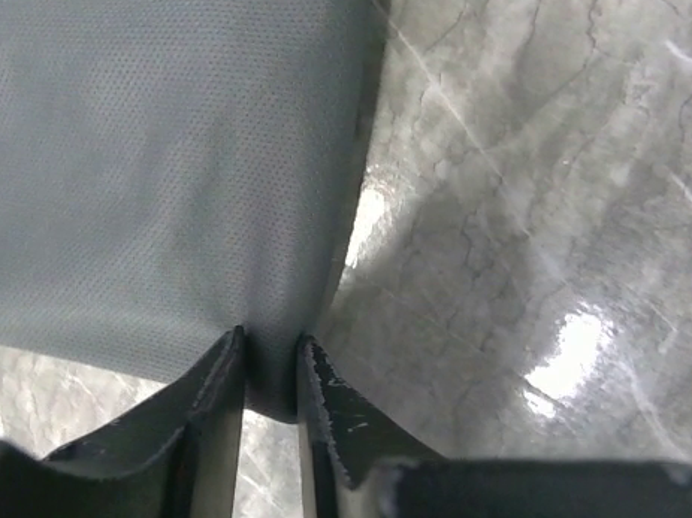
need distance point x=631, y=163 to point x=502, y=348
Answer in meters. About 0.049 m apart.
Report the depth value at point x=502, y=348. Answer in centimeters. Maybe 14.2 cm.
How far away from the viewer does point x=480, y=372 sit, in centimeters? Around 14.4 cm.
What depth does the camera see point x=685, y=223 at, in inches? 5.1 in from the camera.
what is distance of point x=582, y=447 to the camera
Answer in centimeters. It's about 14.1 cm away.
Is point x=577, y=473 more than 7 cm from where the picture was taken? No.
